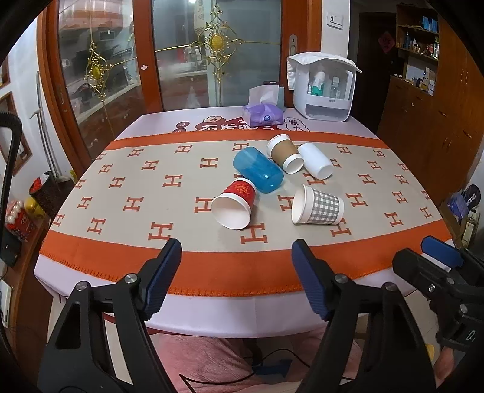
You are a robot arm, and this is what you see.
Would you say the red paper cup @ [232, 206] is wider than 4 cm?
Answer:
yes
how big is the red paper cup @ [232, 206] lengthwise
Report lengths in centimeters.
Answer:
approx. 9.5 cm
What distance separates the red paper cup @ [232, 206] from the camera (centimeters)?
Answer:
approx. 32.0 cm
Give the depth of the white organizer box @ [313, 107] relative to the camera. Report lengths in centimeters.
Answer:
approx. 70.8 cm
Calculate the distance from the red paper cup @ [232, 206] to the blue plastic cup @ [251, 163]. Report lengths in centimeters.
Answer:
approx. 12.7 cm
